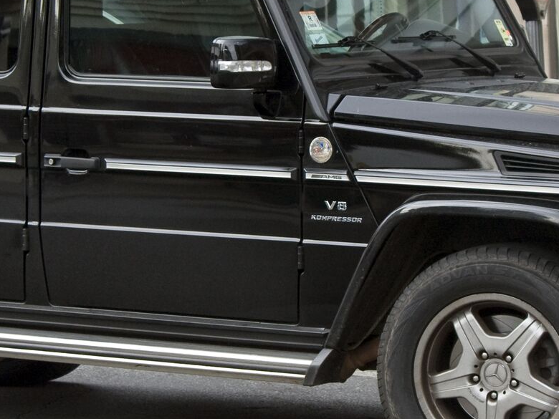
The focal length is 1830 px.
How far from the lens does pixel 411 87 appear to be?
6041mm

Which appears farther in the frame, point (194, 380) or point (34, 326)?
point (194, 380)

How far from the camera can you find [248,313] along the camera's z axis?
5.97 m

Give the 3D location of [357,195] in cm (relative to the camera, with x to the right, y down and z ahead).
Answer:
(25, -5, 576)

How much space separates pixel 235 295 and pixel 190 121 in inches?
23.1

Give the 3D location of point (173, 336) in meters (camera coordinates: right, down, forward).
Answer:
(-0.35, 0.42, 6.10)

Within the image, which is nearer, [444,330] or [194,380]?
[444,330]

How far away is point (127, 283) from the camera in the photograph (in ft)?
20.2

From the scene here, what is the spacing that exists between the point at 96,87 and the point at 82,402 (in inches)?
68.4

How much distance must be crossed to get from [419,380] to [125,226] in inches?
45.2

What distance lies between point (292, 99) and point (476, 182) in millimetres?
693

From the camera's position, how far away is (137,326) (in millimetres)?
6146

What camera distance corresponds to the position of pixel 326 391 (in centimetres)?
760

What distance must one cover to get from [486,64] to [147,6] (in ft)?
4.09

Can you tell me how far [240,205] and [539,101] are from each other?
1.01 m

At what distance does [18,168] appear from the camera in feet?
20.6

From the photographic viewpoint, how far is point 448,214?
5.54 m

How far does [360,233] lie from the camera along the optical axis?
5.76 meters

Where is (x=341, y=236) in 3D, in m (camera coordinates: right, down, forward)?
(0.20, 0.08, 5.78)

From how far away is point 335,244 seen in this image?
580 centimetres
